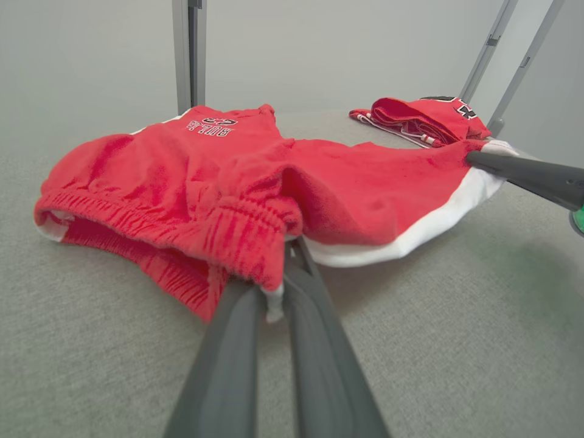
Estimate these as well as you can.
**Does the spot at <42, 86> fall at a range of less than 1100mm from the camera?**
Yes.

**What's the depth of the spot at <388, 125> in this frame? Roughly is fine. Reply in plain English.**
In this image, the depth of the spot at <388, 125> is roughly 439mm.

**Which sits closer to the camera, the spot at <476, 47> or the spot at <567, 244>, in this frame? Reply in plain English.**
Of the spot at <476, 47> and the spot at <567, 244>, the lower depth value goes to the spot at <567, 244>.

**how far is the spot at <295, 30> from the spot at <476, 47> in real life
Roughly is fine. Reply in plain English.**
The spot at <476, 47> and the spot at <295, 30> are 729mm apart.

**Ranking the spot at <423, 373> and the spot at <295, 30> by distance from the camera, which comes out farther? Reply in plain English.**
Of the spot at <423, 373> and the spot at <295, 30>, the more remote from the camera is the spot at <295, 30>.

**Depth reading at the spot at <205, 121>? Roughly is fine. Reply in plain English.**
The spot at <205, 121> lies at roughly 338mm from the camera.

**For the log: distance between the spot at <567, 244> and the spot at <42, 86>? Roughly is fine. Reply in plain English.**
Going straight from the spot at <567, 244> to the spot at <42, 86> covers 783mm.

